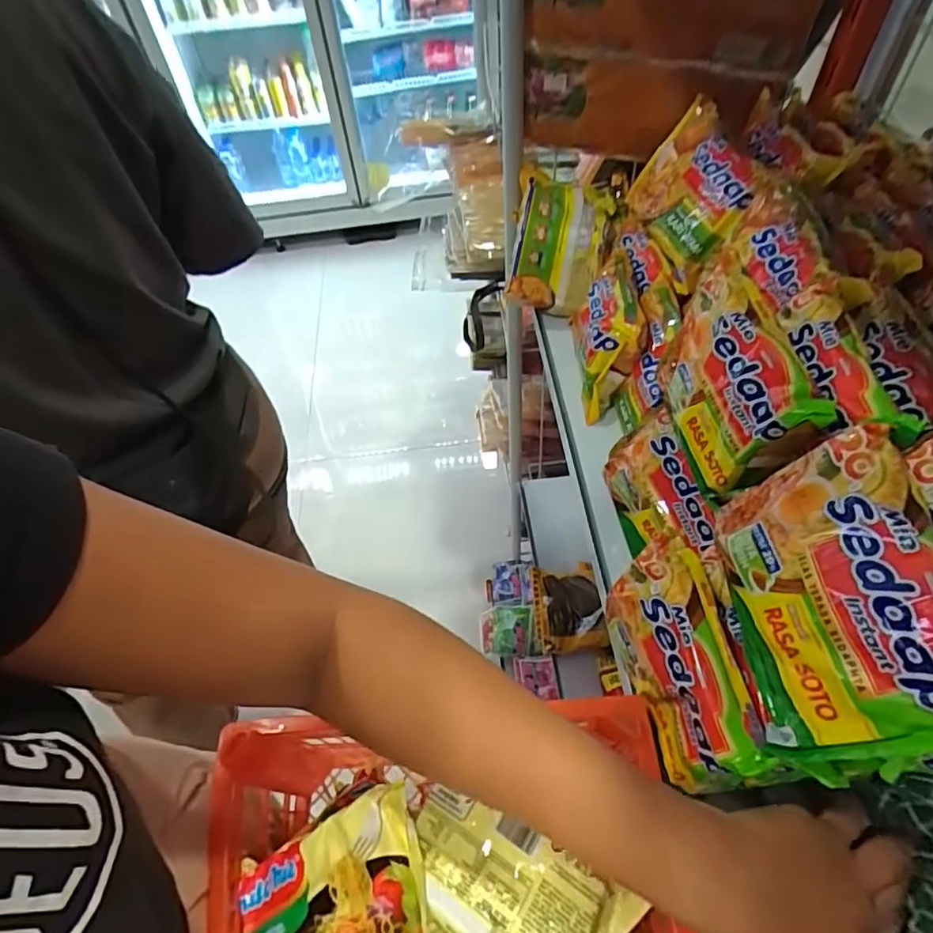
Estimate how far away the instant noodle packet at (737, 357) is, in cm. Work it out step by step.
Opposite edges: (700, 279), (812, 445)
Actual size: about 13.0 cm
Size in pixels = sqrt((812 - 700)^2 + (445 - 279)^2) = 200 px
Focal length: about 580 px
Distance from the camera = focal length * actual size / size in pixels = 580 * 13.0 / 200 = 37.7 cm
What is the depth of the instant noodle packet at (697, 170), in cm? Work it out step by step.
Opposite edges: (714, 104), (631, 212)
Actual size: about 12.3 cm
Size in pixels = sqrt((714 - 631)^2 + (212 - 104)^2) = 136 px
Distance from the camera = focal length * actual size / size in pixels = 580 * 12.3 / 136 = 52.5 cm
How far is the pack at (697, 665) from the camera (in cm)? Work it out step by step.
Opposite edges: (650, 541), (754, 785)
Actual size: about 15.8 cm
Size in pixels = sqrt((754 - 650)^2 + (785 - 541)^2) = 265 px
Distance from the camera = focal length * actual size / size in pixels = 580 * 15.8 / 265 = 34.6 cm
